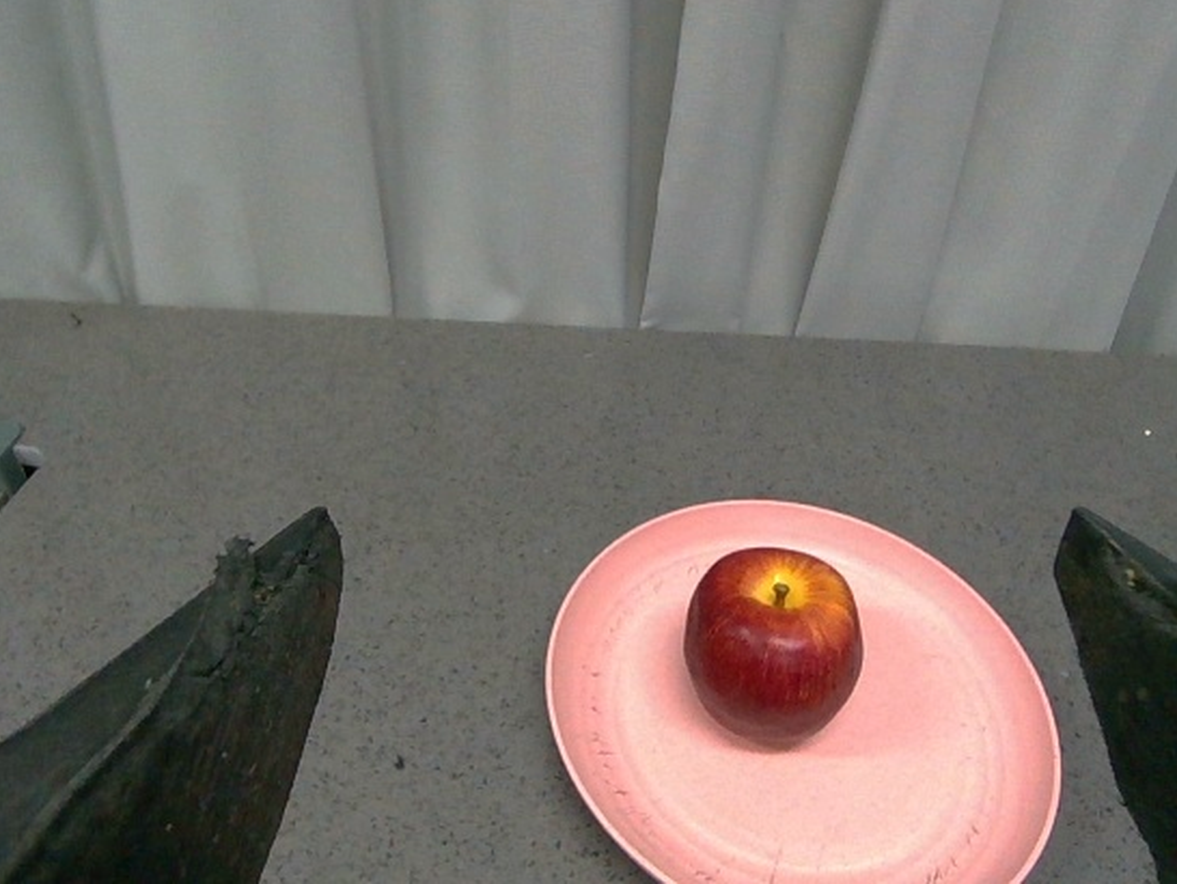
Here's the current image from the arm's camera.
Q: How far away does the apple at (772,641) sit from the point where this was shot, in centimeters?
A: Roughly 34.8 cm.
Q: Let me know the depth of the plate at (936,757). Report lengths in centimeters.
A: Roughly 38.2 cm.
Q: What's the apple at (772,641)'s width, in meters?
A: Roughly 0.073 m.
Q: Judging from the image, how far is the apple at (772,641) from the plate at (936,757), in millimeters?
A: Roughly 108 mm.
